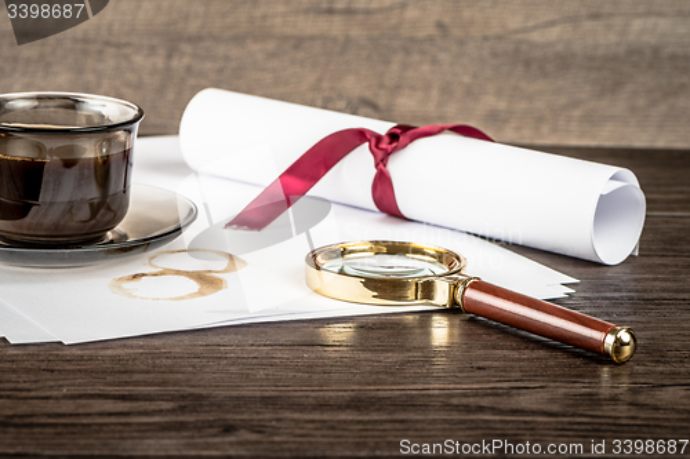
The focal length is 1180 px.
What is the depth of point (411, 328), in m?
0.495
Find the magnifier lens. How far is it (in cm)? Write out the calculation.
Pixel: (385, 266)
Endpoints: (323, 265), (447, 268)
Size in the image = sqrt((447 - 323)^2 + (268 - 265)^2) = 124 px
True size: about 5.6 cm
Distance = focal length * true size / size in the image = 1180 * 5.6 / 124 = 53.3 cm
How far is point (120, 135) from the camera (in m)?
0.558
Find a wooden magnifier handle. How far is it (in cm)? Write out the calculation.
Pixel: (547, 320)
Endpoints: (457, 291), (634, 348)
Size in the image = sqrt((634 - 457)^2 + (348 - 291)^2) = 186 px
True size: about 7.5 cm
Distance = focal length * true size / size in the image = 1180 * 7.5 / 186 = 47.6 cm
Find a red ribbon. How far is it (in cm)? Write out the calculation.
Pixel: (330, 157)
Endpoints: (225, 226), (471, 127)
Size in the image = sqrt((471 - 225)^2 + (226 - 127)^2) = 265 px
True size: about 15.2 cm
Distance = focal length * true size / size in the image = 1180 * 15.2 / 265 = 67.7 cm
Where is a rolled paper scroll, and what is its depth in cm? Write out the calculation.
Pixel: (428, 177)
Endpoints: (184, 123), (643, 222)
Size in the image = sqrt((643 - 184)^2 + (222 - 123)^2) = 470 px
True size: about 25.5 cm
Distance = focal length * true size / size in the image = 1180 * 25.5 / 470 = 64.0 cm
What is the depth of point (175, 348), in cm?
47.3
